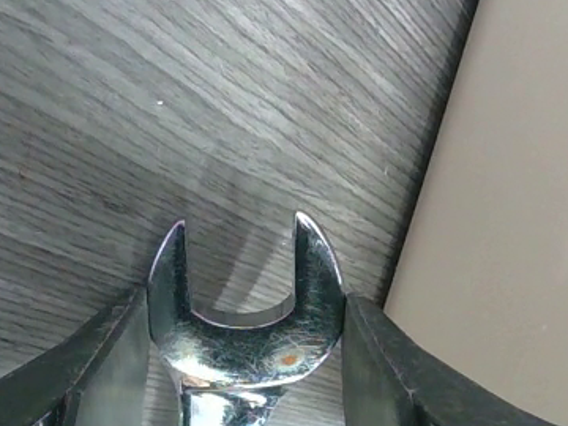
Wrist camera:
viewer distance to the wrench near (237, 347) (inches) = 6
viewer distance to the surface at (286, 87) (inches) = 6
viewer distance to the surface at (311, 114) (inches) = 7
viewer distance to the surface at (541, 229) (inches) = 6
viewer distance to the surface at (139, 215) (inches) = 6
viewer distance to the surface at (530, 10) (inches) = 7
